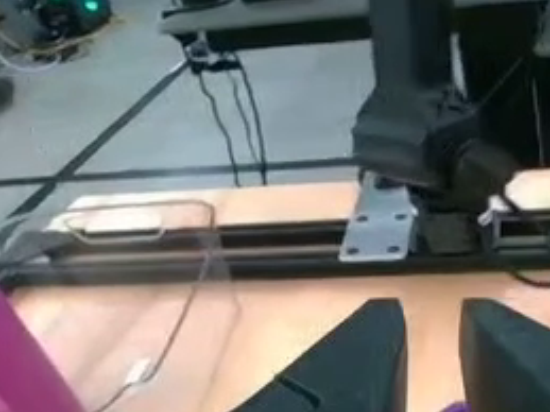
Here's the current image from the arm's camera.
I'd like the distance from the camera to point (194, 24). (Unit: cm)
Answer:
I'd estimate 102.3 centimetres.
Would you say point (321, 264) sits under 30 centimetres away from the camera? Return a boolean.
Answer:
False
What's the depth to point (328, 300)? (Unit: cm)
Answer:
That's 56.7 centimetres.
